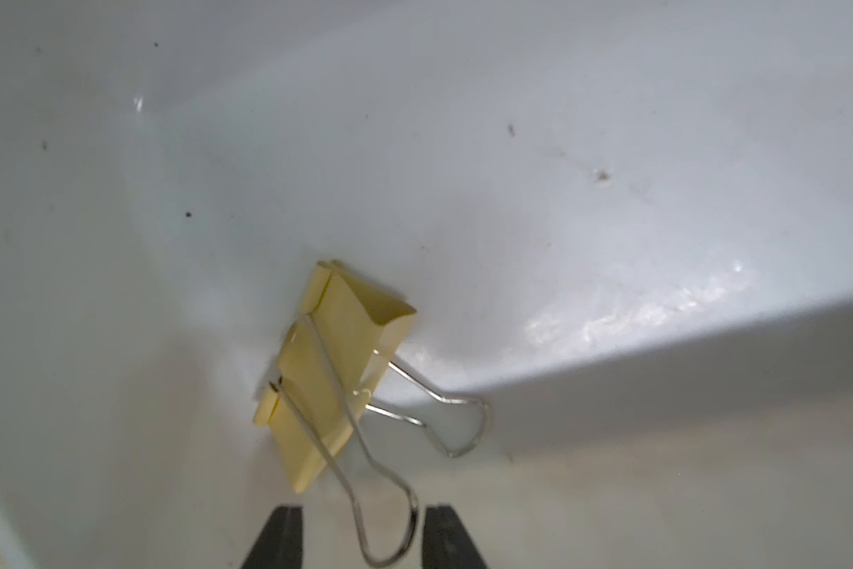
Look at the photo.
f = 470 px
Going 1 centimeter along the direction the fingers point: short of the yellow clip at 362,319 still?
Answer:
yes
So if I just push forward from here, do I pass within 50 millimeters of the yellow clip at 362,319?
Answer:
yes
